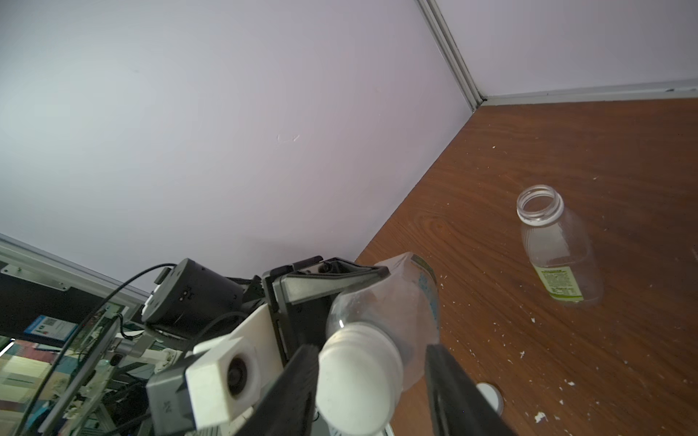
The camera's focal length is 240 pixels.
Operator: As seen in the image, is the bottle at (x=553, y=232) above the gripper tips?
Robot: yep
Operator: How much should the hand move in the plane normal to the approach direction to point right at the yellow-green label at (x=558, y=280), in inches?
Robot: 10 inches right / 4 inches down
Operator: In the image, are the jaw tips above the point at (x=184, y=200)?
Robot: nope
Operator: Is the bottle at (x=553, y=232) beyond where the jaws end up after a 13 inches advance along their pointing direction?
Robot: nope
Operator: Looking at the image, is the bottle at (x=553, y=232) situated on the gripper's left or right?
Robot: right
